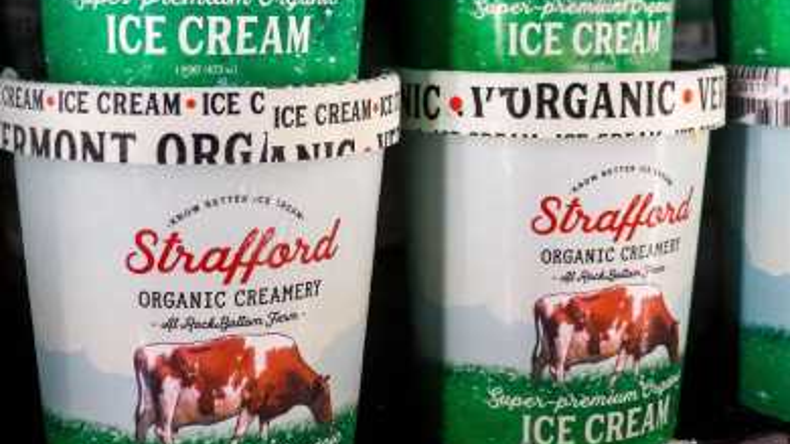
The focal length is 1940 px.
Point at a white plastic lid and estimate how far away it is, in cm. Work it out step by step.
Location: (564, 104)
Endpoints: (402, 104), (722, 104)
Apparent span = 722 - 402 = 320 px
Real span: about 8.7 cm
Depth = focal length * real span / apparent span = 1940 * 8.7 / 320 = 52.7 cm
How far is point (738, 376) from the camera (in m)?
0.593
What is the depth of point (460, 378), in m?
0.538
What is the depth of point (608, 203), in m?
0.531
